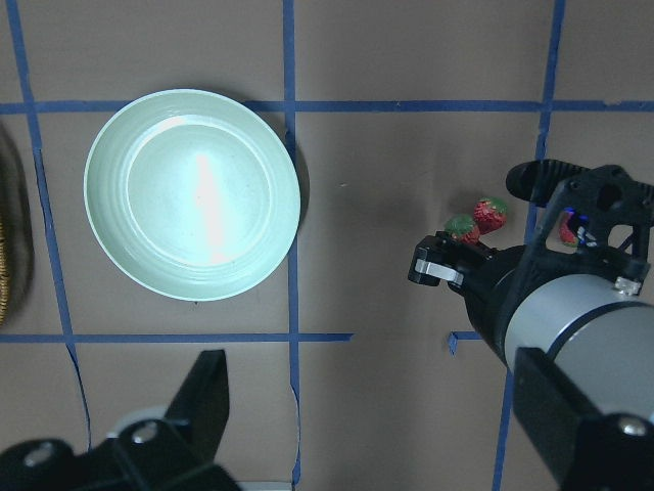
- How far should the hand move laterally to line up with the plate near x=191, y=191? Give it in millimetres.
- Left by 156 millimeters
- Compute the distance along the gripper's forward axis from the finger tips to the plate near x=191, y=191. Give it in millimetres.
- 306 millimeters
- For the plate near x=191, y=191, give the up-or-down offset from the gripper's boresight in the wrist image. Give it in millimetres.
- Up by 25 millimeters
